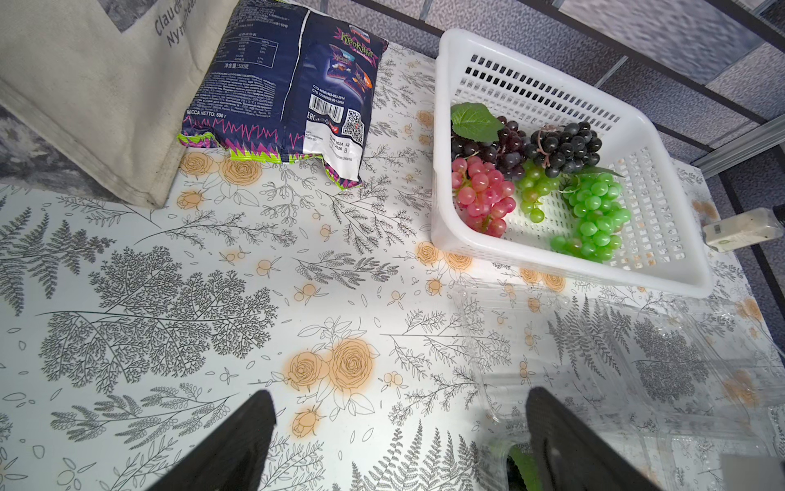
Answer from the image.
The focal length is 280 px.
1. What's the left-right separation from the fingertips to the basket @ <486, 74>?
11.7 cm to the right.
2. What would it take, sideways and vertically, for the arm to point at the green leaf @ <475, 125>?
9.9 cm to the right, 5.6 cm up.
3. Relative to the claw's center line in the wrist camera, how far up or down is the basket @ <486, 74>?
11.0 cm up.
